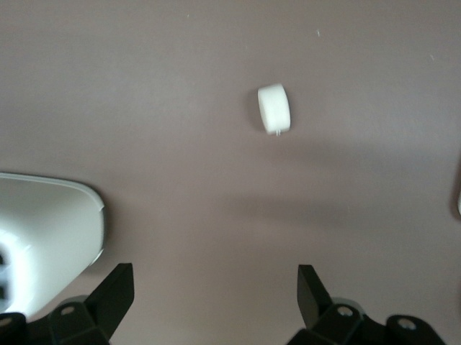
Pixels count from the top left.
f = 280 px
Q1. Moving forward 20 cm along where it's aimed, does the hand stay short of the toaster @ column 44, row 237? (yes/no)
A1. no

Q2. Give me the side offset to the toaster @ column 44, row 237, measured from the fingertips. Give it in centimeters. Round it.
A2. 19 cm to the left

